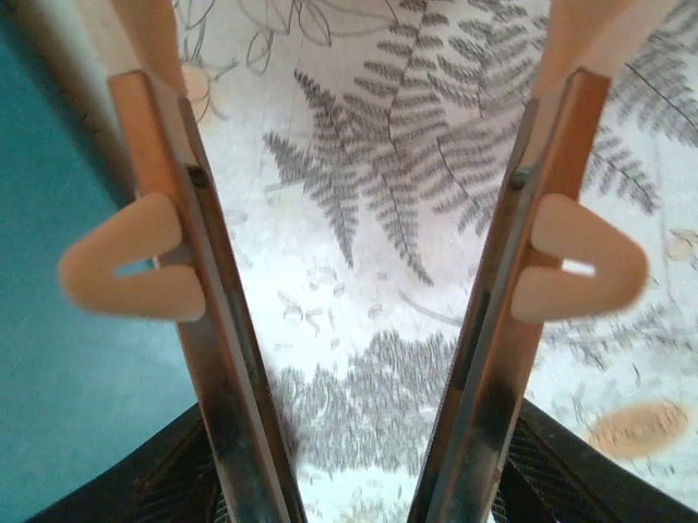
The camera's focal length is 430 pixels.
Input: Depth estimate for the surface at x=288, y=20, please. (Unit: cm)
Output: 10 cm
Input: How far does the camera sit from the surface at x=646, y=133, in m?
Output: 0.12 m
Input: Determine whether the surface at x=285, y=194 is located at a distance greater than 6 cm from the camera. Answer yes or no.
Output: yes
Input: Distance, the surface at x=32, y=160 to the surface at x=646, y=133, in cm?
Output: 17 cm
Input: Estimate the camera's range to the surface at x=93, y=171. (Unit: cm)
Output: 12 cm
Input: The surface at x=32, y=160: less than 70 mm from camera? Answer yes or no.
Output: no
